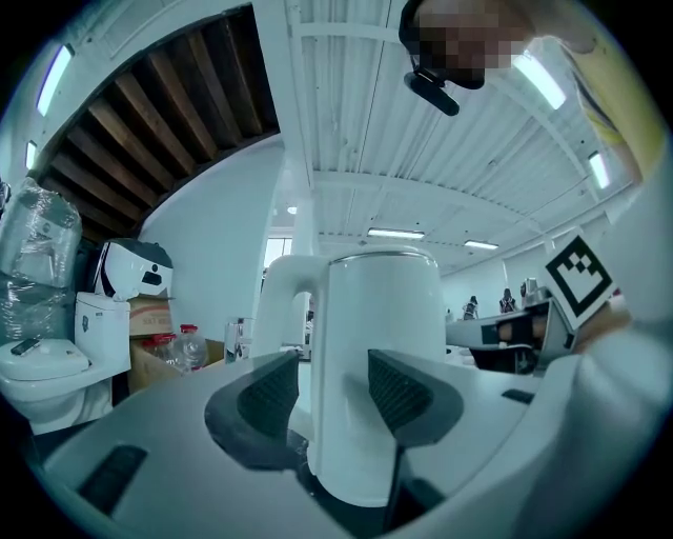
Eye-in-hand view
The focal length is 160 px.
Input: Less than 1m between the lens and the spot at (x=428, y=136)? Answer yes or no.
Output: no
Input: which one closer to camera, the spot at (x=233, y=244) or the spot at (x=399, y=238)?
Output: the spot at (x=233, y=244)
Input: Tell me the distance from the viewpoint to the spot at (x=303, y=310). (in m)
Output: around 2.01m
